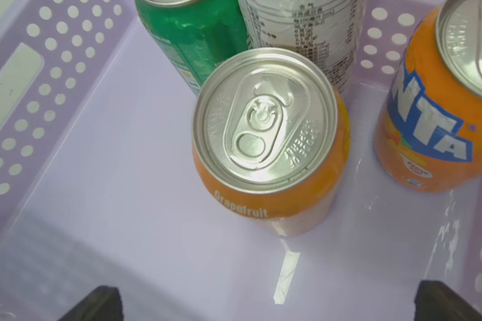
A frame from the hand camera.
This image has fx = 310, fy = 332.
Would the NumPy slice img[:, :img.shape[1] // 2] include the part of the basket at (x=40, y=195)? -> yes
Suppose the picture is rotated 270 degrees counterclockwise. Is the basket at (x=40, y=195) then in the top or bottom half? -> top
